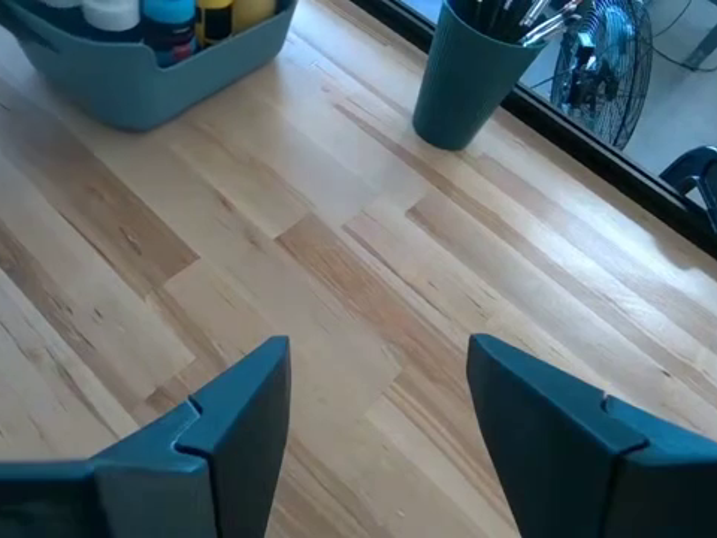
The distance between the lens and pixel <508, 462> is 87 mm.
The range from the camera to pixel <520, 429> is 82 mm.
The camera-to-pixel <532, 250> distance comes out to 372 mm.
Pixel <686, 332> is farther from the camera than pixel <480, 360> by 266 mm.
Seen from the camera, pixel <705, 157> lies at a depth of 432 mm.
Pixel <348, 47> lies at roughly 457 mm from the camera.
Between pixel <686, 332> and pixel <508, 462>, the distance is 352 mm.
